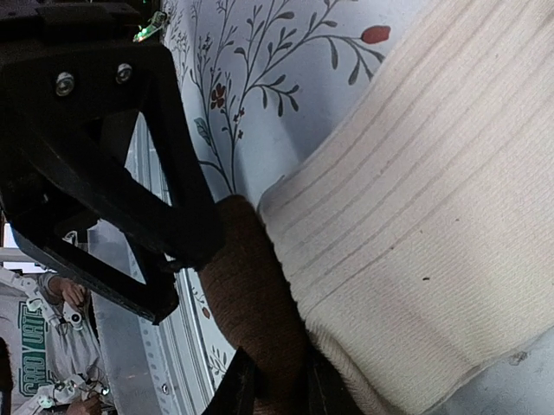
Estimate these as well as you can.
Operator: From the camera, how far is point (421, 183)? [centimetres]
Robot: 7.1 centimetres.
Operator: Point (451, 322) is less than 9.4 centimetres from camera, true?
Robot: Yes.
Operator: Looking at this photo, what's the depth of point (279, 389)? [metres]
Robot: 0.077 metres.
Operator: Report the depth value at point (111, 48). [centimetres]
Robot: 7.0 centimetres.
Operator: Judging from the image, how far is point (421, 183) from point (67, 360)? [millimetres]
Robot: 1039 millimetres.
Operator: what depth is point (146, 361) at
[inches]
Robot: 9.5 inches.
